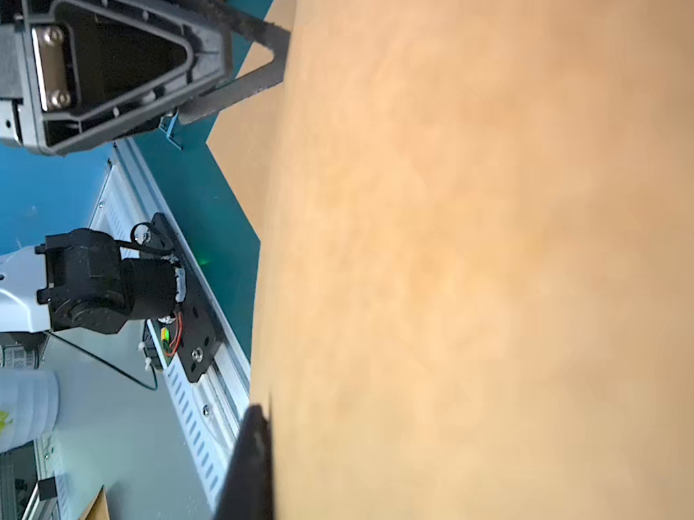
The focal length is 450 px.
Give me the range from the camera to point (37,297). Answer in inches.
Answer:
Around 15.0 in.
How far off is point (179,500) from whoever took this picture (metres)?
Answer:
Around 0.499 m.
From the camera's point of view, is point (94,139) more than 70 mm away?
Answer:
Yep.
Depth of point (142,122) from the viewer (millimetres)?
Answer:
Around 163 mm.
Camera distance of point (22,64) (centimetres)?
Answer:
Around 14.2 cm.
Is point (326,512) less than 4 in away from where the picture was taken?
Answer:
Yep.
